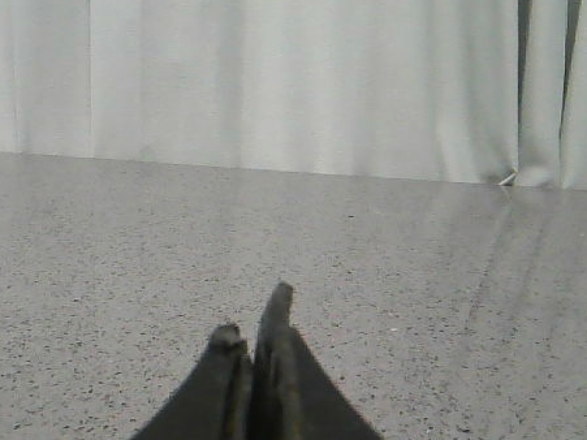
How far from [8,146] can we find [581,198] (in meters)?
0.694

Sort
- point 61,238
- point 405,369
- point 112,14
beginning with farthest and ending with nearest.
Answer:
point 112,14, point 61,238, point 405,369

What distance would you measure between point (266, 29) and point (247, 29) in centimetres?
2.1

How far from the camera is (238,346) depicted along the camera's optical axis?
0.109m

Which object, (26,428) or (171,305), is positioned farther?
(171,305)

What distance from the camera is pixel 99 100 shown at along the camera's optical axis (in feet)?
2.509

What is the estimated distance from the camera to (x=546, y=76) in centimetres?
77.2

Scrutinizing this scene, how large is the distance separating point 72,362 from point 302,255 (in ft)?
0.736

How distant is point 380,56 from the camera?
761 millimetres

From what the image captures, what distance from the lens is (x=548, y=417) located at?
1.032 ft

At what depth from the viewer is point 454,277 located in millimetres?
489

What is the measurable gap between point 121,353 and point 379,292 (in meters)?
0.190

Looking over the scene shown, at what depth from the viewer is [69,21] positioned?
2.407 feet

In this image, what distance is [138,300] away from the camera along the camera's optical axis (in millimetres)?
404

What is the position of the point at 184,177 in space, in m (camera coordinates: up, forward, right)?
(0.049, 0.732, -0.126)

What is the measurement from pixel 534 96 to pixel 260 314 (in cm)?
52.8

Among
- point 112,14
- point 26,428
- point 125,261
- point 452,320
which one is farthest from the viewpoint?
point 112,14

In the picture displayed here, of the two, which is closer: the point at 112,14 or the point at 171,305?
the point at 171,305

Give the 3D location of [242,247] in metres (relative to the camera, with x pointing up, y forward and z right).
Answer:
(-0.023, 0.518, -0.041)

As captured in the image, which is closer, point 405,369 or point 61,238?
point 405,369

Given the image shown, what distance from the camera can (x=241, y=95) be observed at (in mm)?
772

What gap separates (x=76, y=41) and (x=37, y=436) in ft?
1.906

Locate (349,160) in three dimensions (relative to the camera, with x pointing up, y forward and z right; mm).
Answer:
(74, 801, 70)
